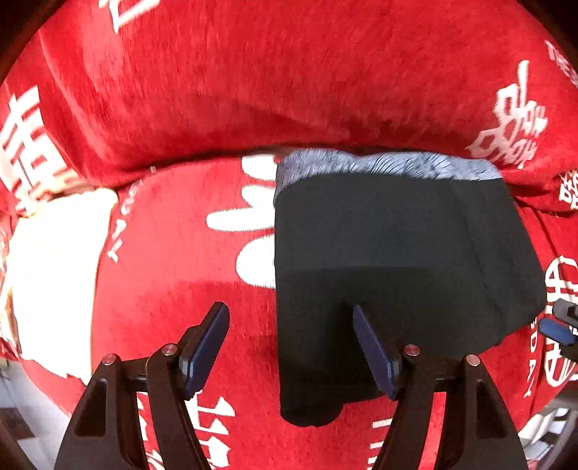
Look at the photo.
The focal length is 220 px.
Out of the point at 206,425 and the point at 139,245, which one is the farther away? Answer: The point at 139,245.
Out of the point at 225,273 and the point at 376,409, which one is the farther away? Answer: The point at 225,273.
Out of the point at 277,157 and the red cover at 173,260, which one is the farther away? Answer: The point at 277,157.
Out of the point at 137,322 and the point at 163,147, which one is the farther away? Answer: The point at 163,147.
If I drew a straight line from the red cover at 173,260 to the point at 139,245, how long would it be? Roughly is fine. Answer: 64 mm.
